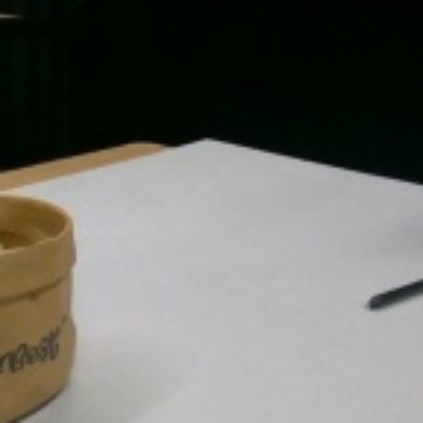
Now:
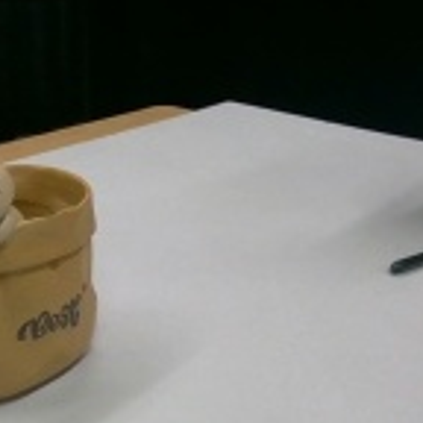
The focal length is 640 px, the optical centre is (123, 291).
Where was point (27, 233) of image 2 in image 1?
[6, 263]
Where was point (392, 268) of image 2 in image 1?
[371, 303]
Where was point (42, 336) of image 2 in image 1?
[20, 369]
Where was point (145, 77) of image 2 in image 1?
[124, 115]
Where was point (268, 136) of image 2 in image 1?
[247, 173]
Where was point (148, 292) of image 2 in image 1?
[128, 325]
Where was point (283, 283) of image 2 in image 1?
[263, 317]
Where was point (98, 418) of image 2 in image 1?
out of view
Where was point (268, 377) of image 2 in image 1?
[250, 412]
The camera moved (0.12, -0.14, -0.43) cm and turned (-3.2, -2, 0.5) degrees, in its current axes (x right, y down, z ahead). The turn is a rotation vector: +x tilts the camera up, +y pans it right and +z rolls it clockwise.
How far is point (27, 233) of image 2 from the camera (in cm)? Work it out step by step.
In image 1: (6, 263)
Lens distortion: small
Corrected for the turn = (6, 263) rotated by (3.2, 2, -0.5) degrees = (28, 228)
Parallax in y = 228 − 233 = -5 px, too small to triangulate
Depth ≈ 24.1 cm
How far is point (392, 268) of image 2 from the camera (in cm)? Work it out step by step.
In image 1: (371, 303)
Lens distortion: small
Corrected for the turn = (371, 303) rotated by (3.2, 2, -0.5) degrees = (397, 265)
Parallax in x = 397 − 392 = 5 px, too small to triangulate
Depth ≈ 38.0 cm
